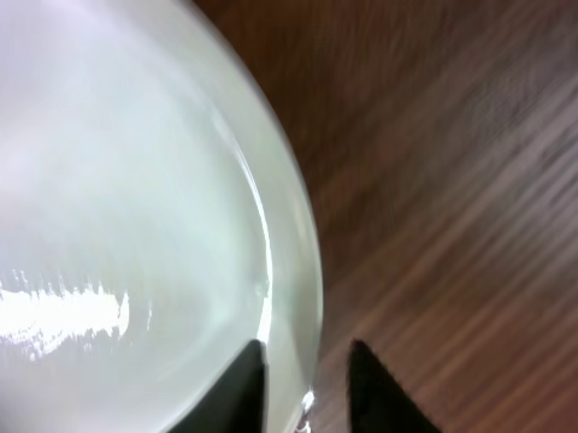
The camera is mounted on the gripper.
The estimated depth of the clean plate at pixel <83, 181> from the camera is 0.114 m.
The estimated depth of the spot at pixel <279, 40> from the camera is 0.100 m.
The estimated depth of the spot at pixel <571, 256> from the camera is 0.116 m.
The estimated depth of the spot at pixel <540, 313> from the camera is 0.120 m.
